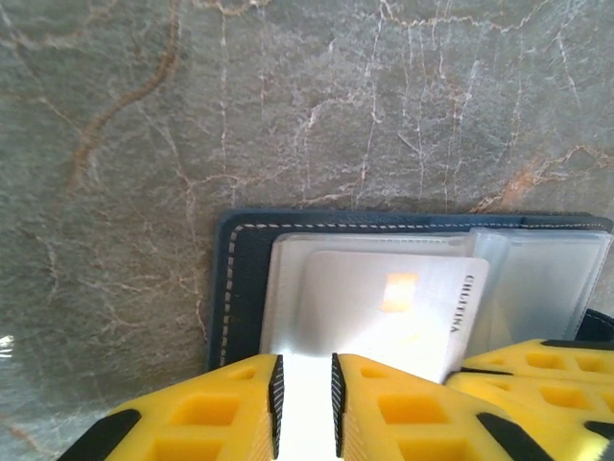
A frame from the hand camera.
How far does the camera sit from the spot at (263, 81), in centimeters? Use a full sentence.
Relative to the camera, the spot at (263, 81) sits at a depth of 7.7 centimeters.
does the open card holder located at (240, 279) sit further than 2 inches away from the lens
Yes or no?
yes
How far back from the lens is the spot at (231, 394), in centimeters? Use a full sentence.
The distance between the lens and the spot at (231, 394) is 7.0 centimeters.
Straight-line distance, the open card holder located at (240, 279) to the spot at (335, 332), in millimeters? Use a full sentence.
The straight-line distance between the open card holder located at (240, 279) and the spot at (335, 332) is 29 millimeters.
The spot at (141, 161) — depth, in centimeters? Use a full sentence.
In camera coordinates, the spot at (141, 161) has a depth of 7.2 centimeters.
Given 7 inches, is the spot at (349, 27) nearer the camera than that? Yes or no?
yes
